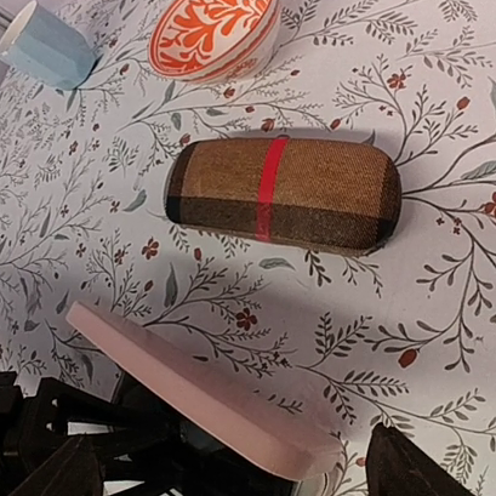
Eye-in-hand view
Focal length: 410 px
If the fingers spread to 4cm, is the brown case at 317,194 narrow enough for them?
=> no
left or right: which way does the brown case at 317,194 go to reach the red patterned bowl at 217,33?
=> left
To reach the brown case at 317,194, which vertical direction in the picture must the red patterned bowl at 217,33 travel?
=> down
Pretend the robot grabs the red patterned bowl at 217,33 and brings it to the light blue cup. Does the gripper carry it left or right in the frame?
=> left
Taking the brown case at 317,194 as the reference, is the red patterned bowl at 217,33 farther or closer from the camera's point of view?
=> farther
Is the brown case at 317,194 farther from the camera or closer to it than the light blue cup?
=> closer
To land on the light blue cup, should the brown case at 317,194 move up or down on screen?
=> up
